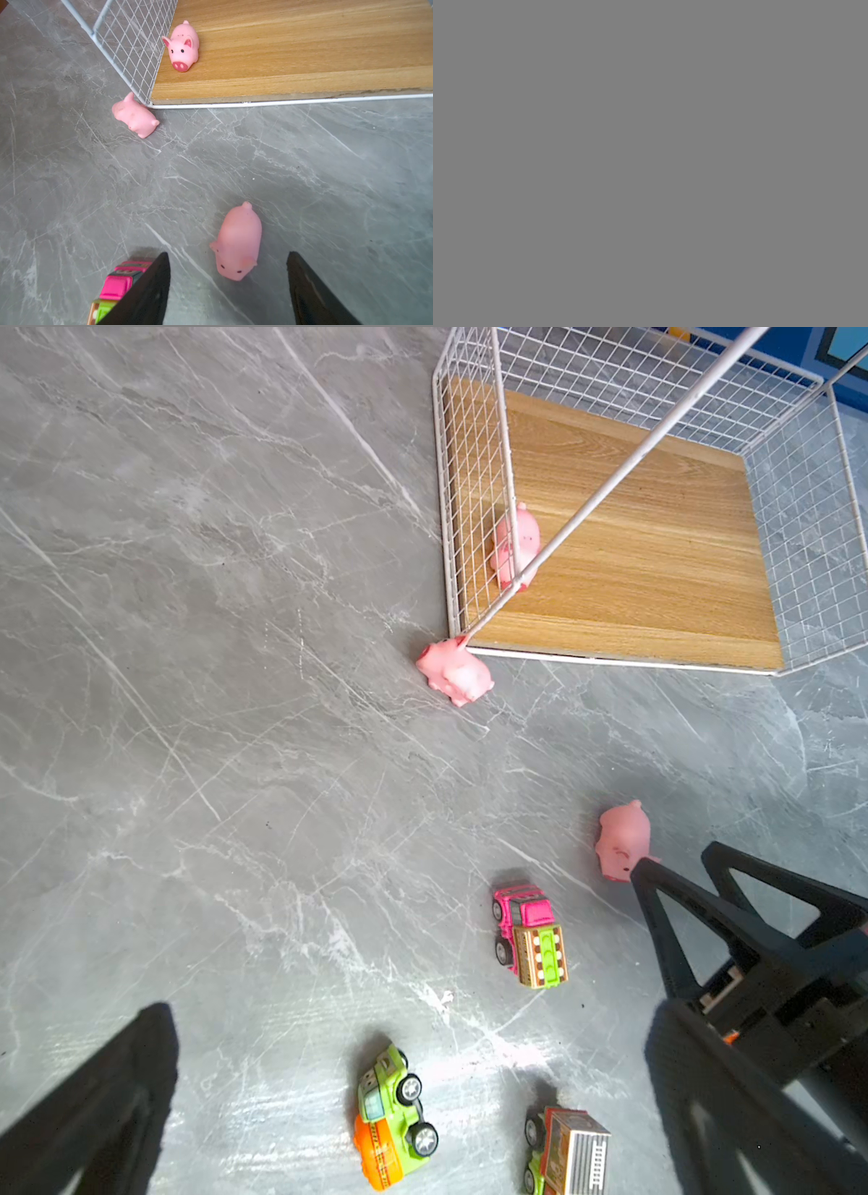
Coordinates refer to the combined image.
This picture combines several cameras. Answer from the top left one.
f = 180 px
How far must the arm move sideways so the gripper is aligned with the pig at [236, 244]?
right 0.7 centimeters
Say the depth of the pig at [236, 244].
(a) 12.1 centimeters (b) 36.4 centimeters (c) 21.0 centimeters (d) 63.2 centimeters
(a)
